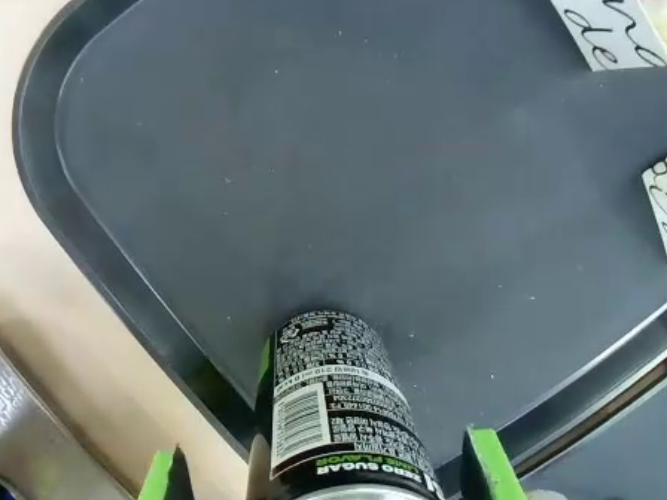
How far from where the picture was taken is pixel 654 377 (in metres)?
0.242

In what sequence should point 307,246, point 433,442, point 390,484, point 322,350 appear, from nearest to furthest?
point 390,484, point 322,350, point 307,246, point 433,442

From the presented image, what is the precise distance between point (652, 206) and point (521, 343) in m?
0.088

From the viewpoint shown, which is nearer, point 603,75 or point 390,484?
point 390,484

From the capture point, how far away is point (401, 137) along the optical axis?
0.659 feet

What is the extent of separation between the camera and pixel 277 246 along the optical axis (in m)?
0.208

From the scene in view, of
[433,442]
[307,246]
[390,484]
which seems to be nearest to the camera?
[390,484]

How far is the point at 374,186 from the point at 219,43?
0.079 metres

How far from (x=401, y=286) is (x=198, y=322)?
83 mm

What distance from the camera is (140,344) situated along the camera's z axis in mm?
215

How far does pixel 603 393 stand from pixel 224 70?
22.8cm

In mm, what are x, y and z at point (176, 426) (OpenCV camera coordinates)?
(-70, 79, 227)

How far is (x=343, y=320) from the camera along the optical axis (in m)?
0.205

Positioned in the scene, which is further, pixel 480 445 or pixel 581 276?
pixel 581 276

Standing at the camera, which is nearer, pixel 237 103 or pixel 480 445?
pixel 480 445

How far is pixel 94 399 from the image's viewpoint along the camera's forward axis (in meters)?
0.220

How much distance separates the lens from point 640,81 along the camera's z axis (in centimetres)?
20.1

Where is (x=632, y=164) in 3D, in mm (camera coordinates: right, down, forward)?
(131, -39, 211)

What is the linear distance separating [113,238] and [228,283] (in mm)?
49

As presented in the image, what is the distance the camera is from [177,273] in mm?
207

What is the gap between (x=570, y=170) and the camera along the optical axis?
0.209 metres

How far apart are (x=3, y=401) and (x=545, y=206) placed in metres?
0.258

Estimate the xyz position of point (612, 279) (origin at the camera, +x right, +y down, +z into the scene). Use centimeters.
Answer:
(12.8, 1.1, 22.4)
